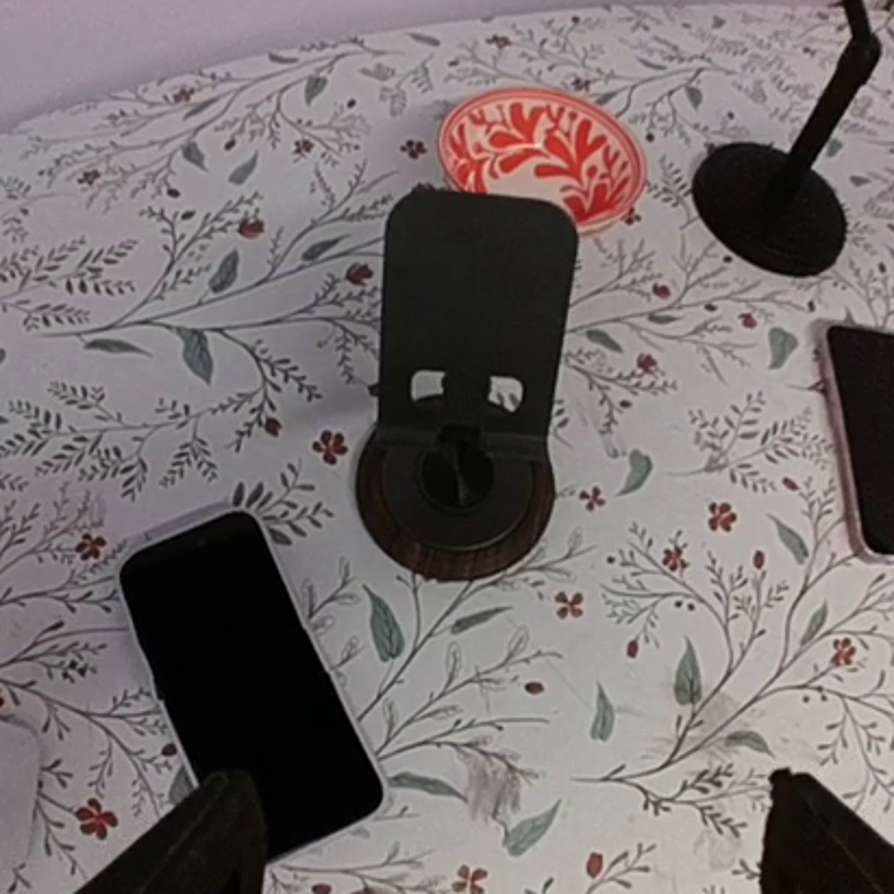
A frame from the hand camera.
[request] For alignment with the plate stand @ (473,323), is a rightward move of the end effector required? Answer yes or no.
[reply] no
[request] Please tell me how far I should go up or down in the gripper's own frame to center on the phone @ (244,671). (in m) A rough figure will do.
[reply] 0.12 metres down
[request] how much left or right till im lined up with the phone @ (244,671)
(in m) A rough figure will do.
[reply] 0.11 metres left
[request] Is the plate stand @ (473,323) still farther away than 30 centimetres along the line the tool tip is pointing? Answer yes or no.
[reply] no
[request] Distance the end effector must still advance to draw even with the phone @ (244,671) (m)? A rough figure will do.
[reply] 0.16 metres
